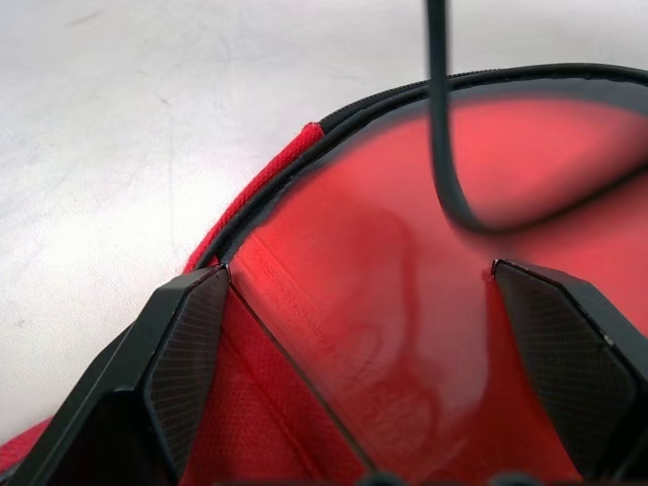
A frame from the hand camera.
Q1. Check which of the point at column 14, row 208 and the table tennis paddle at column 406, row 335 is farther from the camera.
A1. The point at column 14, row 208.

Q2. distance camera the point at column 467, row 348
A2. Around 9.4 centimetres.

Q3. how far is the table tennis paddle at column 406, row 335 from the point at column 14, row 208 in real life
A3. Around 12.7 centimetres.

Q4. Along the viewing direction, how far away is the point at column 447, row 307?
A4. Around 9.9 centimetres.

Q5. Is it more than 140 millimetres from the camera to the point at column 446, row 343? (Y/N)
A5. N.

